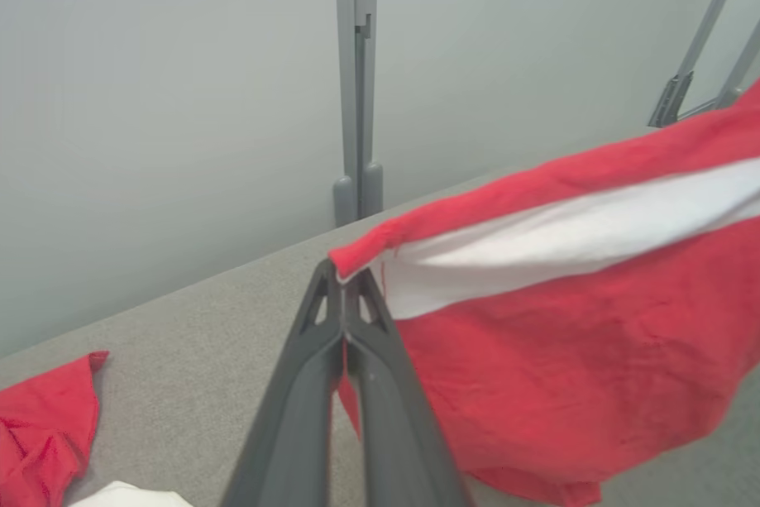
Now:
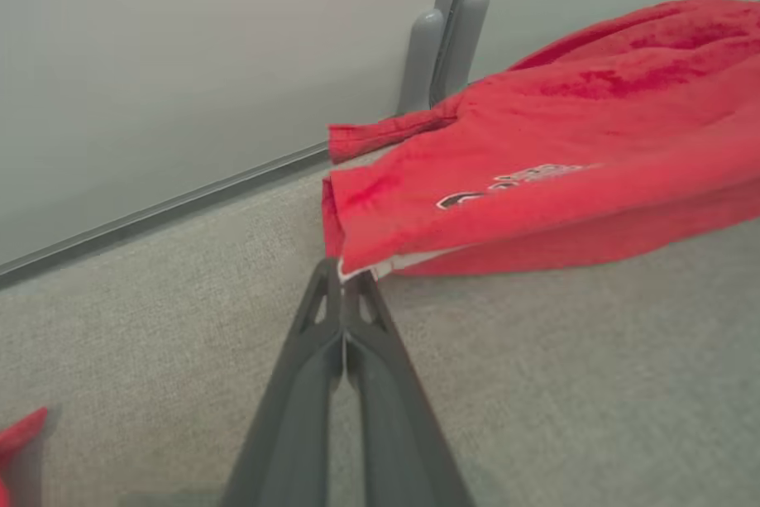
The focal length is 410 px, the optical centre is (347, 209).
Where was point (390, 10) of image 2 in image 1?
[317, 176]
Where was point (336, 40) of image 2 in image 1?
[285, 195]
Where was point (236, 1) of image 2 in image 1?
[225, 177]
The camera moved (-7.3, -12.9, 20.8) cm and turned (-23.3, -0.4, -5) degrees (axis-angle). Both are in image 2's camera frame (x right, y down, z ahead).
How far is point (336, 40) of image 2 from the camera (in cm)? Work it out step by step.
Same point in image 1: (285, 195)
Lens distortion: small
Corrected for the turn = (285, 195) rotated by (23.3, 0.4, 5) degrees = (291, 10)
Disparity in x = 291 - 336 = -45 px
Pixels from centre = 291 - 347 = -56 px
Depth = (focal length * move right - pixels from centre * move ahead) / disparity = (410 * (-7.3) - (-56) * 20.8) / (-45) = (-2993 - (-1164.8)) / (-45) = -1828.2 / (-45) = 40.6 cm
